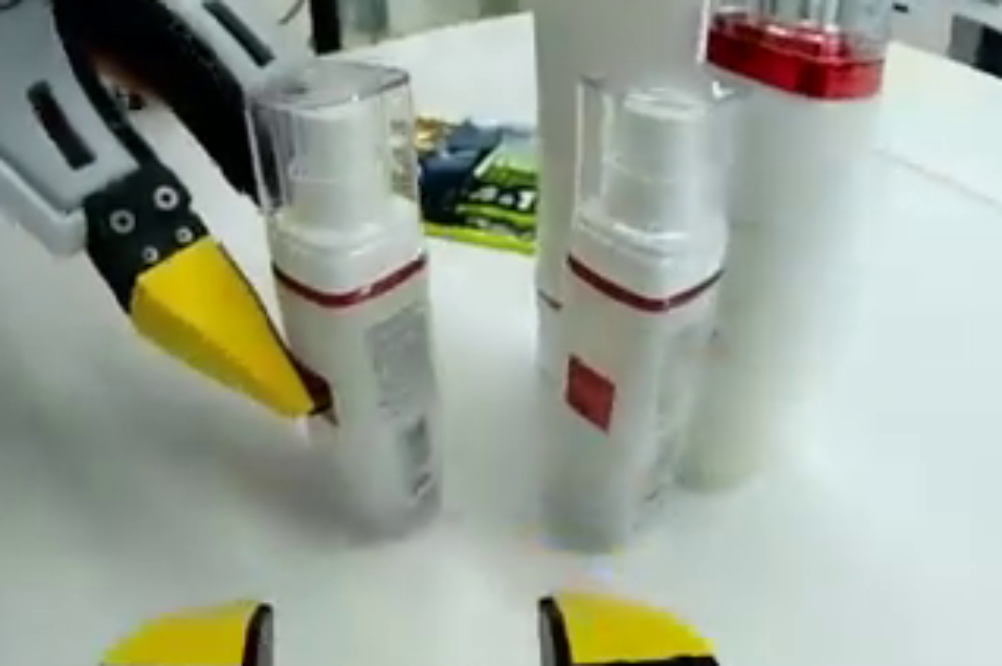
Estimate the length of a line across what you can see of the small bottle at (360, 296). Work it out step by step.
True size ~ 3.2 cm
Opposite edges: (277, 304), (424, 290)
Apparent size = sqrt((424 - 277)**2 + (304 - 290)**2) = 148 px
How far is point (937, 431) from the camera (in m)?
0.184
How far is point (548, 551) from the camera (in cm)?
17.3
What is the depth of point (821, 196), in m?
0.127
